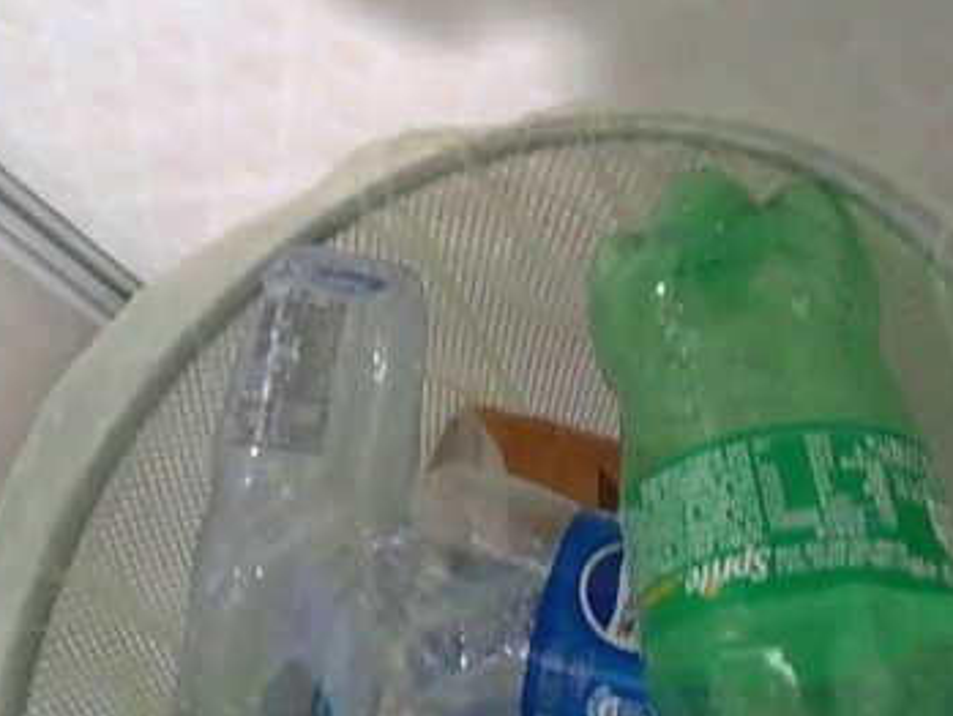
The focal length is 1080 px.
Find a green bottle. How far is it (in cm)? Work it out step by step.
Position in the image: (787, 506)
Endpoints: (623, 534), (932, 478)
Size in pixels = √((932 - 623)² + (534 - 478)²) = 314 px
Actual size ≈ 5.7 cm
Distance = focal length × actual size / size in pixels = 1080 × 5.7 / 314 = 19.6 cm
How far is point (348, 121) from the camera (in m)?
0.583
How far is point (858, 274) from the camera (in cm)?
21.9
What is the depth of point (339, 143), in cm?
60.6
